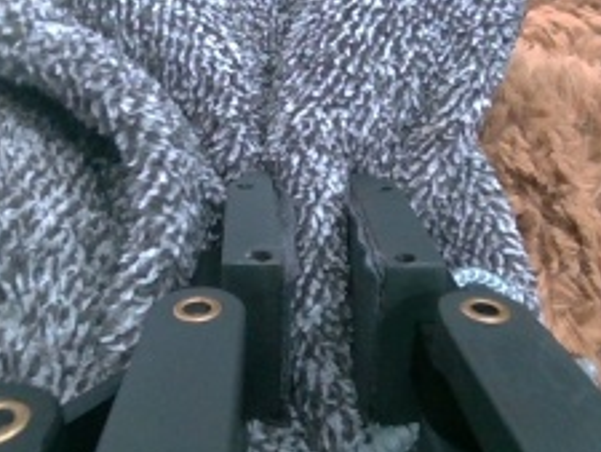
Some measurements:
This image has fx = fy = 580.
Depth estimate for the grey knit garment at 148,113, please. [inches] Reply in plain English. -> The camera is 4.0 in from the grey knit garment at 148,113.
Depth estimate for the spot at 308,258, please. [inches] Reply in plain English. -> The camera is 3.8 in from the spot at 308,258.
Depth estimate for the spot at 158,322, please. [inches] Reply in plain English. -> The camera is 2.8 in from the spot at 158,322.
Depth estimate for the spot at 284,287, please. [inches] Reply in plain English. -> The camera is 3.2 in from the spot at 284,287.
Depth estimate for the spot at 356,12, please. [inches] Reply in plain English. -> The camera is 4.5 in from the spot at 356,12.
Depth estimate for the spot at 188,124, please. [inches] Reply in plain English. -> The camera is 4.3 in from the spot at 188,124.
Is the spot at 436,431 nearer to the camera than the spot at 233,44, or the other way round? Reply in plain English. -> The spot at 436,431 is closer.
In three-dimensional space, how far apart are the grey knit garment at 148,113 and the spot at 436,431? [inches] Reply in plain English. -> Looks like 2.7 in.
